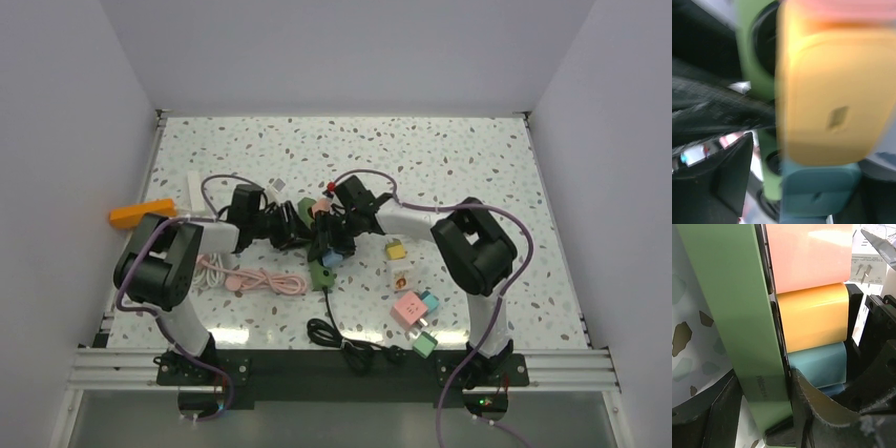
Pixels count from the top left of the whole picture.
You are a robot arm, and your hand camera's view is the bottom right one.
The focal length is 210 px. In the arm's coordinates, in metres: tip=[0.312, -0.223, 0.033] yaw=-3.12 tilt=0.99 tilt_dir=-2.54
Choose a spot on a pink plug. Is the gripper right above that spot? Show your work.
Pink plug: pixel (809, 248)
Going straight down, the gripper lands at: (765, 371)
Error right in the image ≈ 0.000 m
Error up in the image ≈ 0.080 m
Image right, in the arm's axes = (cos(yaw), sin(yaw)) = (cos(-3.12), sin(-3.12)) = (-1.000, -0.022)
Image up, in the arm's axes = (-sin(yaw), cos(yaw)) = (0.022, -1.000)
Move = error right × image right + error up × image up = 0.000 × (-1.000, -0.022) + 0.080 × (0.022, -1.000) = (0.002, -0.080) m
Target = tip + move = (0.312, -0.223) + (0.002, -0.080) = (0.314, -0.303) m
Distance to move = √(0.002² + (-0.080)²) = 0.080 m
Lined up (within 0.02 m)? 0.080 ≥ 0.02, so no
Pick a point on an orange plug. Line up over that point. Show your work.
Orange plug: pixel (813, 316)
Going straight down, the gripper lands at: (765, 371)
Error right in the image ≈ 0.014 m
Error up in the image ≈ 0.042 m
Image right, in the arm's axes = (cos(yaw), sin(yaw)) = (cos(-3.12), sin(-3.12)) = (-1.000, -0.022)
Image up, in the arm's axes = (-sin(yaw), cos(yaw)) = (0.022, -1.000)
Move = error right × image right + error up × image up = 0.014 × (-1.000, -0.022) + 0.042 × (0.022, -1.000) = (-0.013, -0.042) m
Target = tip + move = (0.312, -0.223) + (-0.013, -0.042) = (0.299, -0.265) m
Distance to move = √((-0.013)² + (-0.042)²) = 0.044 m
Lined up already (within 0.02 m)? 0.044 ≥ 0.02, so no
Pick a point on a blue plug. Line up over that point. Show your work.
Blue plug: pixel (819, 362)
Going straight down, the gripper lands at: (765, 371)
Error right in the image ≈ 0.024 m
Error up in the image ≈ 0.006 m
Image right, in the arm's axes = (cos(yaw), sin(yaw)) = (cos(-3.12), sin(-3.12)) = (-1.000, -0.022)
Image up, in the arm's axes = (-sin(yaw), cos(yaw)) = (0.022, -1.000)
Move = error right × image right + error up × image up = 0.024 × (-1.000, -0.022) + 0.006 × (0.022, -1.000) = (-0.024, -0.007) m
Target = tip + move = (0.312, -0.223) + (-0.024, -0.007) = (0.288, -0.230) m
Distance to move = √((-0.024)² + (-0.007)²) = 0.025 m
Lined up already (within 0.02 m)? 0.025 ≥ 0.02, so no
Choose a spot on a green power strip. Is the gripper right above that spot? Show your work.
Green power strip: pixel (726, 288)
Going straight down, the gripper lands at: (765, 371)
Error right in the image ≈ -0.035 m
Error up in the image ≈ 0.062 m
Image right, in the arm's axes = (cos(yaw), sin(yaw)) = (cos(-3.12), sin(-3.12)) = (-1.000, -0.022)
Image up, in the arm's axes = (-sin(yaw), cos(yaw)) = (0.022, -1.000)
Move = error right × image right + error up × image up = -0.035 × (-1.000, -0.022) + 0.062 × (0.022, -1.000) = (0.036, -0.061) m
Target = tip + move = (0.312, -0.223) + (0.036, -0.061) = (0.348, -0.284) m
Distance to move = √(0.036² + (-0.061)²) = 0.071 m
Lined up (within 0.02 m)? 0.071 ≥ 0.02, so no
